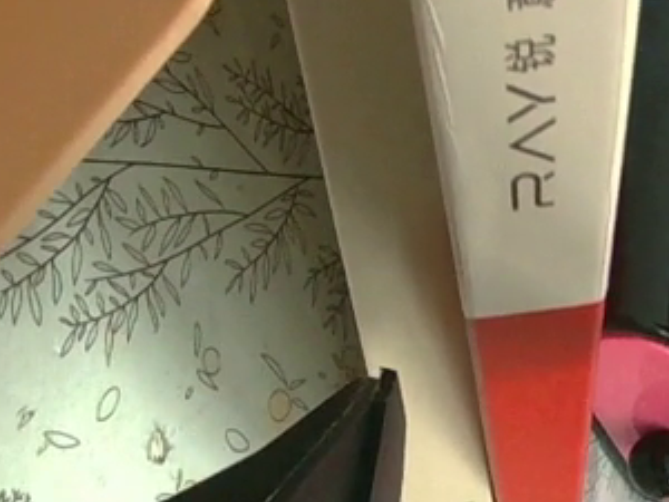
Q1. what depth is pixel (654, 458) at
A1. Its depth is about 400 mm.

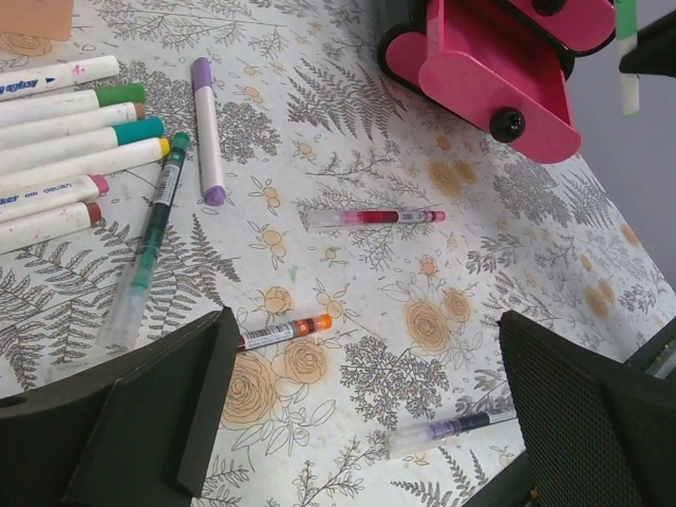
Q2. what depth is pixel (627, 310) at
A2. Its depth is about 502 mm.

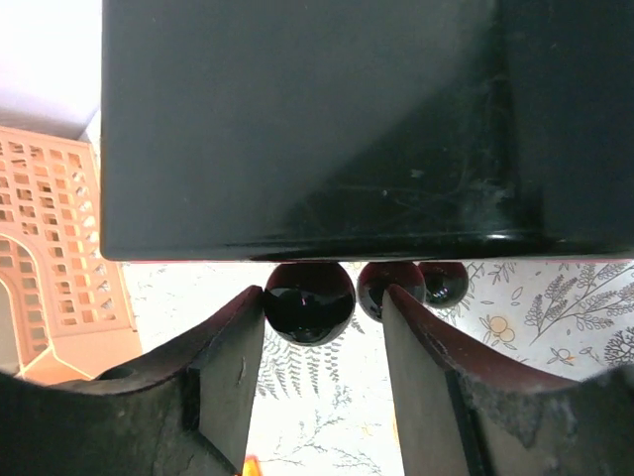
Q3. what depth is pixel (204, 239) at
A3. Its depth is about 125 mm.

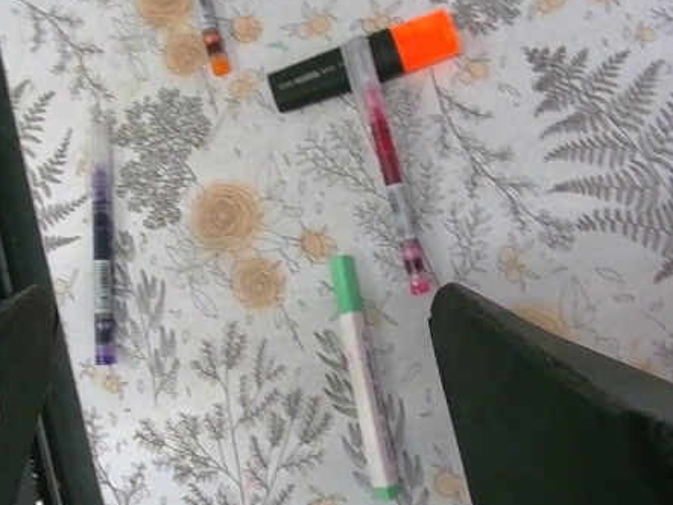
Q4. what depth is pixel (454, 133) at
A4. Its depth is about 370 mm.

